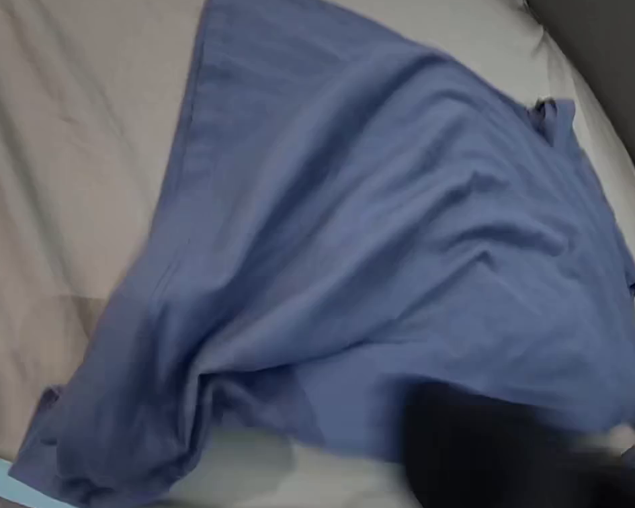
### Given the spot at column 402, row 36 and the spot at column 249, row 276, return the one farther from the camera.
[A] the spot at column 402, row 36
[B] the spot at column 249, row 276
[A] the spot at column 402, row 36

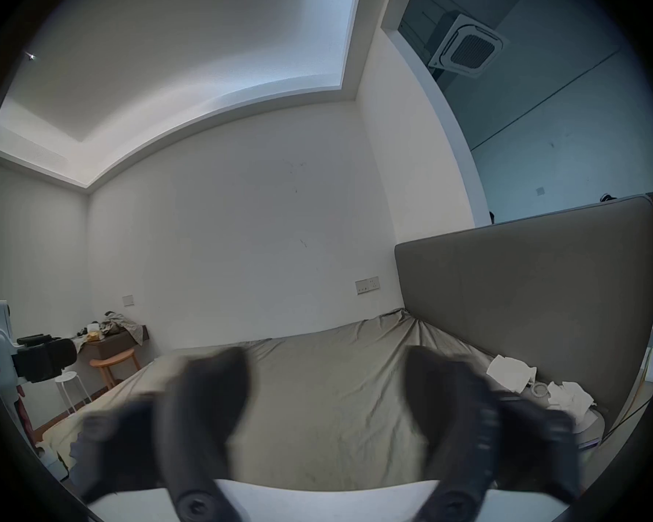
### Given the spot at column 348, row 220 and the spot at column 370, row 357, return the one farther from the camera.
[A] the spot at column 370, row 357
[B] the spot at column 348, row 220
[B] the spot at column 348, row 220

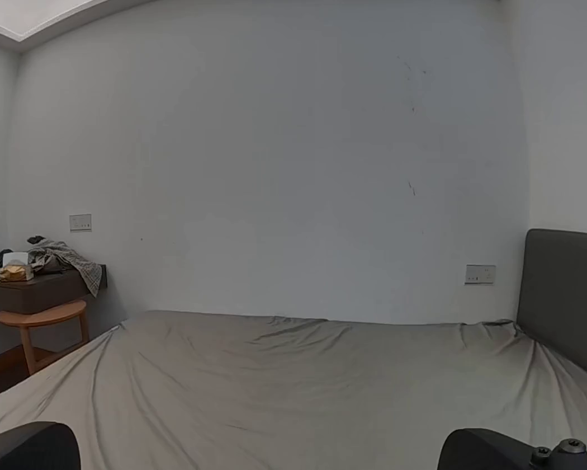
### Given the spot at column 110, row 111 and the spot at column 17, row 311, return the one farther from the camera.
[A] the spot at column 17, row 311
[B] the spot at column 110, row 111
[B] the spot at column 110, row 111

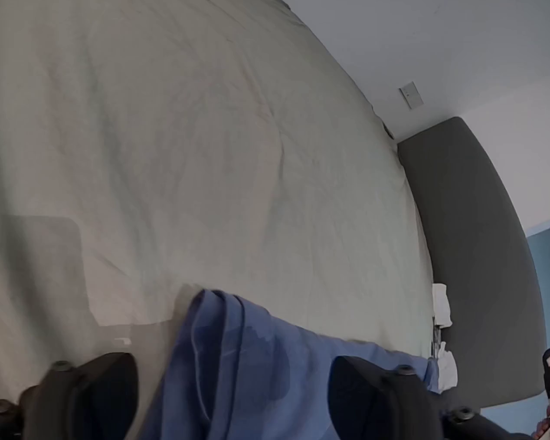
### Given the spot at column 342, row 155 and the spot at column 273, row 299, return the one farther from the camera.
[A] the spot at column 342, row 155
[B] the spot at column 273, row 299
[A] the spot at column 342, row 155

